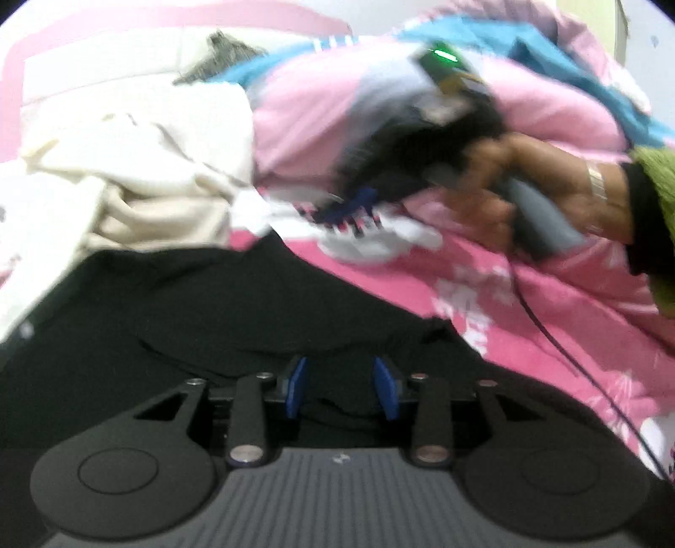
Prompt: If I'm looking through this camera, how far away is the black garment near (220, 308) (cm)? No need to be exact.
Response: 19 centimeters.

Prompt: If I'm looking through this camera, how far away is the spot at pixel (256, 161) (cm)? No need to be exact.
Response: 39 centimeters.

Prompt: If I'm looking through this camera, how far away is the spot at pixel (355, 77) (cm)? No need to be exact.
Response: 30 centimeters.

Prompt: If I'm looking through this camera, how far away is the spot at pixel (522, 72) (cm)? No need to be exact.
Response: 27 centimeters.

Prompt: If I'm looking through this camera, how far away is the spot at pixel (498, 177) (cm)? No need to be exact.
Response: 19 centimeters.

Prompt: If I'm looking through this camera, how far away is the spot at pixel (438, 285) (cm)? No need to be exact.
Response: 26 centimeters.

